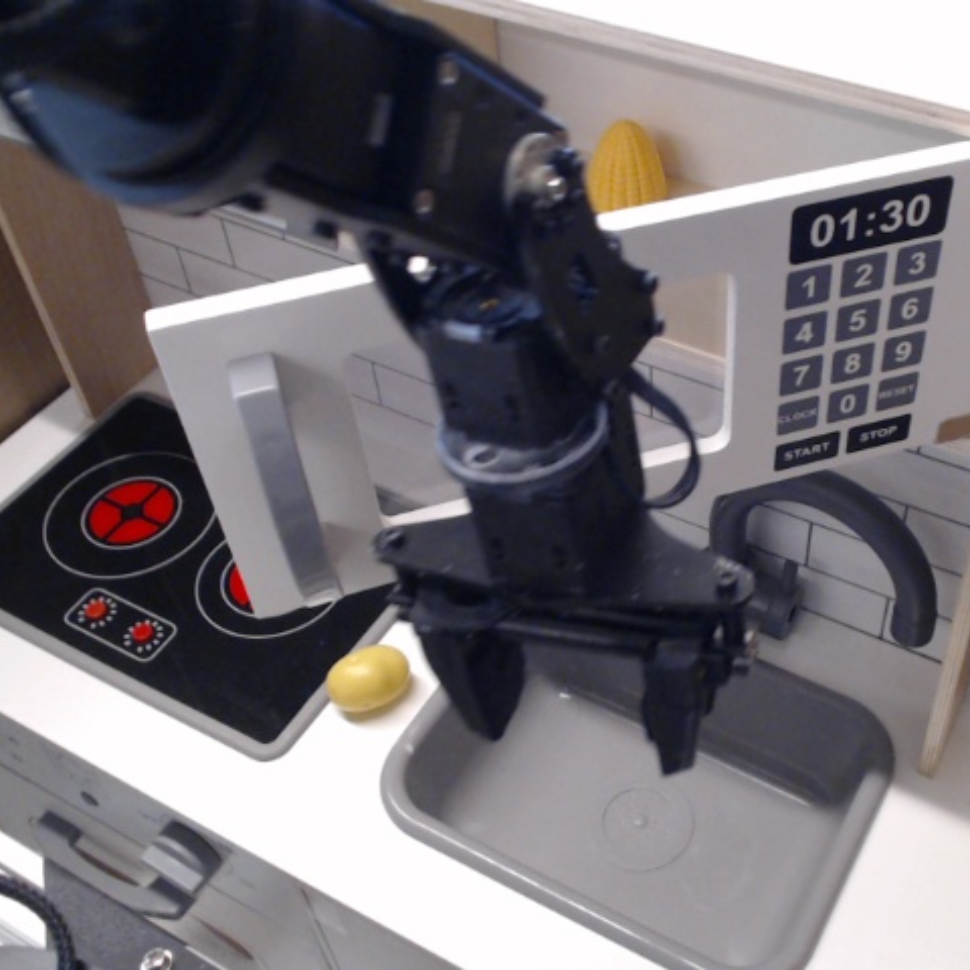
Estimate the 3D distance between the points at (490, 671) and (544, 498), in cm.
8.4
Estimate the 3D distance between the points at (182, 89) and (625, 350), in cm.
13.3
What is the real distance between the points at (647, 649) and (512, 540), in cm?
4.6
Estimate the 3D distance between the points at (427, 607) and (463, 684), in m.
0.026
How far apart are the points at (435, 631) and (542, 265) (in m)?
0.125
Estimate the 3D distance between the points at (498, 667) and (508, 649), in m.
0.007
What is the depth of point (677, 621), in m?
0.307
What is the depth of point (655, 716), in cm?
32.0
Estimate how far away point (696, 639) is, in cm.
30.6
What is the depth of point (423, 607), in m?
0.328
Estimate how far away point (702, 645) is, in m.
0.308
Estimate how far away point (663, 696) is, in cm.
31.2
